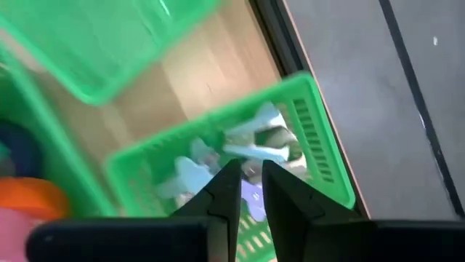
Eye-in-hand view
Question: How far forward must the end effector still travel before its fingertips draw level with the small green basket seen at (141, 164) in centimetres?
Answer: Approximately 6.5 cm

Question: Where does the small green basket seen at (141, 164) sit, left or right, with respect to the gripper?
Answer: Left

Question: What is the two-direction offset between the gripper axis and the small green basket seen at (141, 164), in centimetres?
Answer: Left: 8.1 cm; down: 3.2 cm

